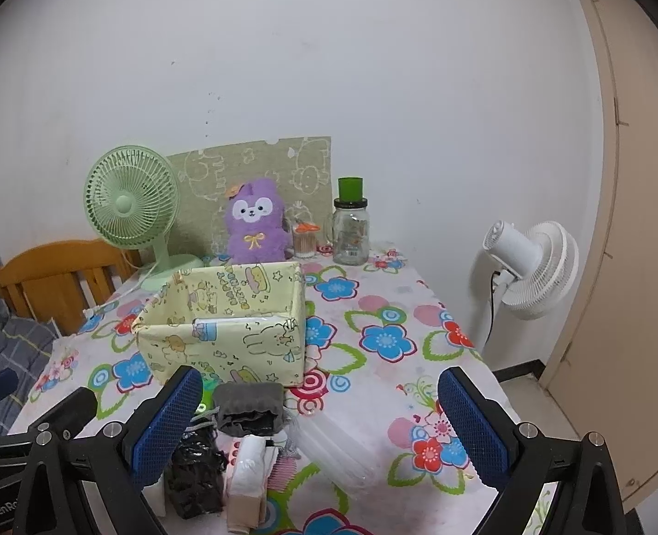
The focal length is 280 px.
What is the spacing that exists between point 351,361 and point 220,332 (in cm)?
17.1

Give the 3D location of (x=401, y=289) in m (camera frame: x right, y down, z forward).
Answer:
(0.136, 0.040, 0.519)

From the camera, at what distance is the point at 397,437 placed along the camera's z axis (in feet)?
0.794

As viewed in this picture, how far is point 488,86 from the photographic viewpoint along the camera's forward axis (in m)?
0.592

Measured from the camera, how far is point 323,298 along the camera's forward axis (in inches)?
19.64

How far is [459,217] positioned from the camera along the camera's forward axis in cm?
74.7

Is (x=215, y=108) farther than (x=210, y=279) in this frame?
Yes

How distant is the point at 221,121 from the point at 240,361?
1.883ft

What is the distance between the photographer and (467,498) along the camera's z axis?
16.7 cm

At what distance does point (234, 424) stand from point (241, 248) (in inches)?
16.04

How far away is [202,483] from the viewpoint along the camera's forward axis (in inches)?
6.67

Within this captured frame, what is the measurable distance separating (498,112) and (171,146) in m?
0.897

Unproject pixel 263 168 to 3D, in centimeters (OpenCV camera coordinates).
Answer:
(-15.8, -24.3, 65.1)

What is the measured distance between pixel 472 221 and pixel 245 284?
0.670 meters

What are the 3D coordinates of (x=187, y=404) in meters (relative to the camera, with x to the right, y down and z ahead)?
(-0.052, 0.050, 0.086)

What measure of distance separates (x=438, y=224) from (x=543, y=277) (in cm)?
32.8

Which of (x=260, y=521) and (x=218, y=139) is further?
(x=218, y=139)

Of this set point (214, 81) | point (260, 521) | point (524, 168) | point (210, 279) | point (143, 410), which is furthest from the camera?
point (524, 168)

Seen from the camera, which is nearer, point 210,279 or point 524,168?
point 210,279

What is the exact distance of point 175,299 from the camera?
36.8 cm

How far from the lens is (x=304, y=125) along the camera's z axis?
61.9 centimetres

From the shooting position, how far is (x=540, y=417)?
2.908 ft

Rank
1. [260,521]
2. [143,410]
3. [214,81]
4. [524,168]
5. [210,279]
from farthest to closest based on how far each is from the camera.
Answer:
[524,168]
[214,81]
[210,279]
[260,521]
[143,410]
